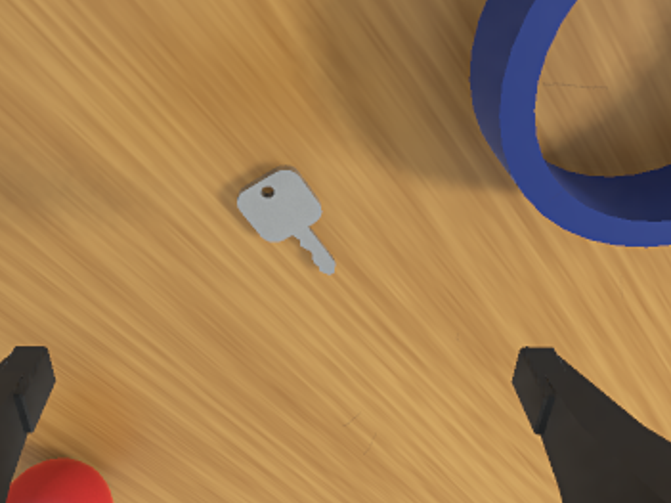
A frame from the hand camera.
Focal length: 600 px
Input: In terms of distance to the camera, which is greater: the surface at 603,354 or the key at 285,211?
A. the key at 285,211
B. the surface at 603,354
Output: B. the surface at 603,354
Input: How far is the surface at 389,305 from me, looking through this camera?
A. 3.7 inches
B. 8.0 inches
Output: B. 8.0 inches
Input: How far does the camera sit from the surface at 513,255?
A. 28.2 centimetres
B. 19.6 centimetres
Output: B. 19.6 centimetres
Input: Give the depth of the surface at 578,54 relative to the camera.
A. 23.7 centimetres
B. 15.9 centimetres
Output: B. 15.9 centimetres
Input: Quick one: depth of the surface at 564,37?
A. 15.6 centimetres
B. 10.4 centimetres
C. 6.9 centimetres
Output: A. 15.6 centimetres
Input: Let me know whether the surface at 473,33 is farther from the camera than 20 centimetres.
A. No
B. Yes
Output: A. No
